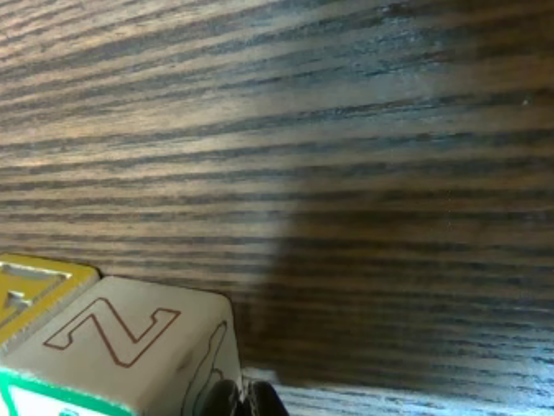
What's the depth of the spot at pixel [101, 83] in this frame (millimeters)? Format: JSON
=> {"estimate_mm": 90}
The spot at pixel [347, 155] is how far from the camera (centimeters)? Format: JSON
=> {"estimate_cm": 7.9}
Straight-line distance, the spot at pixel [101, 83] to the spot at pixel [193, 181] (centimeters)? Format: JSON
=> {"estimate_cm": 2.3}
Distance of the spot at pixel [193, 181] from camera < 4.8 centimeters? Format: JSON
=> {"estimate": false}
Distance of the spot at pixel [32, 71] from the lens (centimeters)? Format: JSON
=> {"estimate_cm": 9.5}
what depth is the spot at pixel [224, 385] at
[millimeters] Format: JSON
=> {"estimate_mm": 87}
